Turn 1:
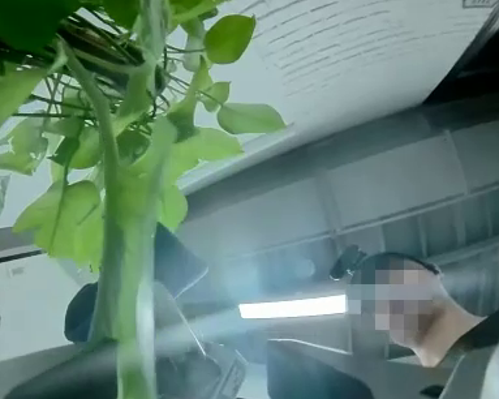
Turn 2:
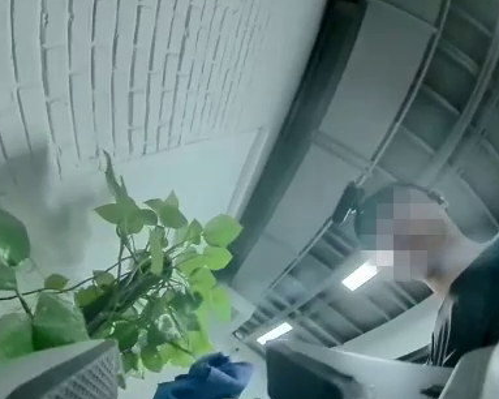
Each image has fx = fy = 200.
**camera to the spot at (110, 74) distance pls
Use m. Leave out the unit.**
0.47

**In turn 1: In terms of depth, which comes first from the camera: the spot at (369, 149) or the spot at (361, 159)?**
spot at (361, 159)

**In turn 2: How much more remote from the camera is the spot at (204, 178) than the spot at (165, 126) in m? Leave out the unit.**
0.54

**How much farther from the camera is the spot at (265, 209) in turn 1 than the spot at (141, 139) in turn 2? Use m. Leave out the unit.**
1.59

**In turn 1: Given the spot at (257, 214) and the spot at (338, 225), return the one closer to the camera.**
spot at (338, 225)

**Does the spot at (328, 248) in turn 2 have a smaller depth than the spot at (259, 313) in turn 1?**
No.

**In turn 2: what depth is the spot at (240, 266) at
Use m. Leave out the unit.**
3.32

